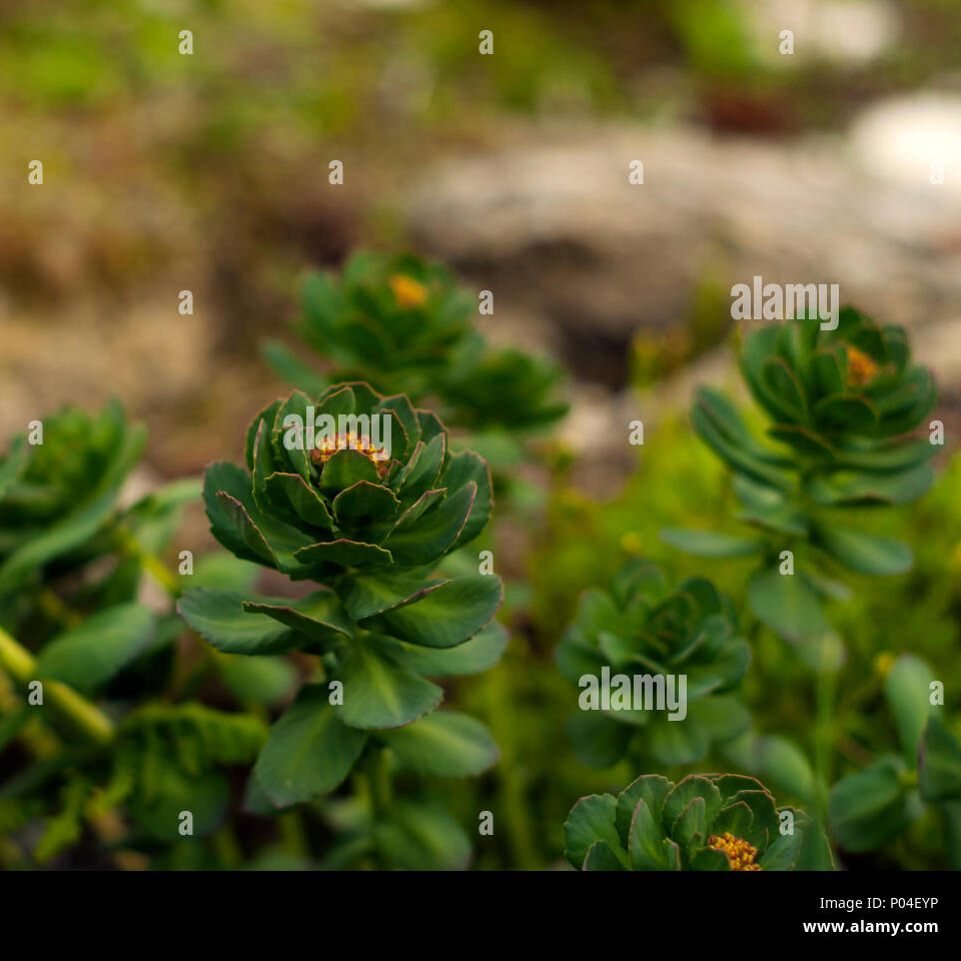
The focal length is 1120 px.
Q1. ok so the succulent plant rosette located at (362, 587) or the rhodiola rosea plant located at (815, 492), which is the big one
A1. The rhodiola rosea plant.

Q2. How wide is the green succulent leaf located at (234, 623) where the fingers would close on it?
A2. Approximately 2 cm.

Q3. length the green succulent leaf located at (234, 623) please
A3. Approximately 4 cm.

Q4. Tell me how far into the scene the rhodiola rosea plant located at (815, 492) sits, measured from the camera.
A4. Approximately 39 cm.

